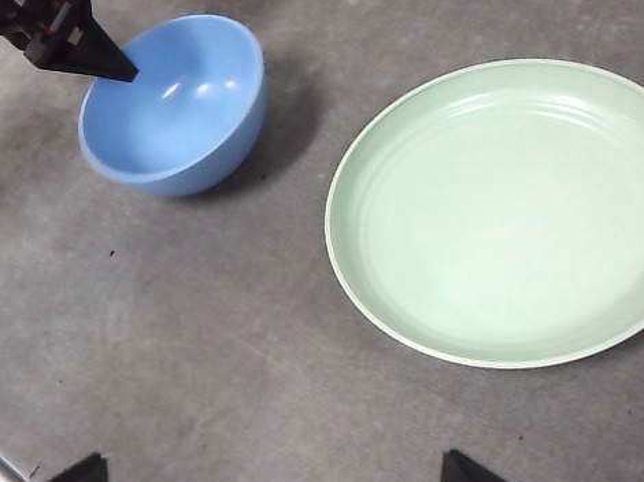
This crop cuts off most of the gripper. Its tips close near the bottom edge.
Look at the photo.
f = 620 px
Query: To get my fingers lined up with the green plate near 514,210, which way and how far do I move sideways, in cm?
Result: Right 14.0 cm.
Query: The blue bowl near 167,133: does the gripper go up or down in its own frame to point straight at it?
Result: Up.
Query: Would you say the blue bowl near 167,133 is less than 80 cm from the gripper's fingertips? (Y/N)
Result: Y.
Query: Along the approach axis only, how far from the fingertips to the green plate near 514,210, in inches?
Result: 10.2 in.
